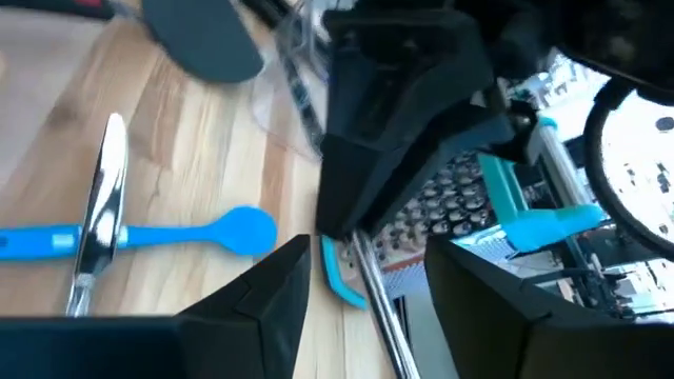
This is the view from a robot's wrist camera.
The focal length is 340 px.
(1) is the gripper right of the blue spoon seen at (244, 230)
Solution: Yes.
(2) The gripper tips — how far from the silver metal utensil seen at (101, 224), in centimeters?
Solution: That's about 18.4 centimeters.
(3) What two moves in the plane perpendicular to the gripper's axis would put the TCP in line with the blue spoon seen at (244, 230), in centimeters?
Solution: It's 9.2 centimeters left and 8.1 centimeters down.
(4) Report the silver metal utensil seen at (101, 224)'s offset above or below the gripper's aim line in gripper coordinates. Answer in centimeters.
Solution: Go 3.7 centimeters down.
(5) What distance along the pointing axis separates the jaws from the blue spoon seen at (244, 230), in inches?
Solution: 6.7 inches from the fingertips.
